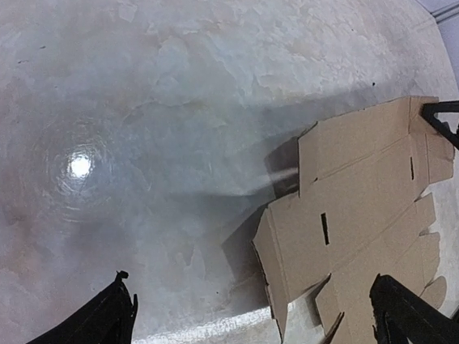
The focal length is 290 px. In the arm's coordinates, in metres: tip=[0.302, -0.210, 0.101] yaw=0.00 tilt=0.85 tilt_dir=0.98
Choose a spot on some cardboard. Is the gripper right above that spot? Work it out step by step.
Cardboard: pixel (357, 219)
Going straight down, the gripper lands at: (173, 263)
Offset right in the picture ≈ 0.173 m
Offset up in the picture ≈ 0.023 m
Picture right, in the arm's axes = (cos(yaw), sin(yaw)) = (cos(0.00), sin(0.00)) = (1.000, 0.000)
Picture up, in the arm's axes = (-sin(yaw), cos(yaw)) = (0.000, 1.000)
Move = offset right · picture right + offset up · picture up = 0.173 · (1.000, 0.000) + 0.023 · (0.000, 1.000) = (0.173, 0.023) m
New position = tip + move = (0.302, -0.210) + (0.173, 0.023) = (0.475, -0.187) m
Distance to move = √(0.173² + 0.023²) = 0.175 m
Lined up (within 0.02 m)? 0.175 ≥ 0.02, so no
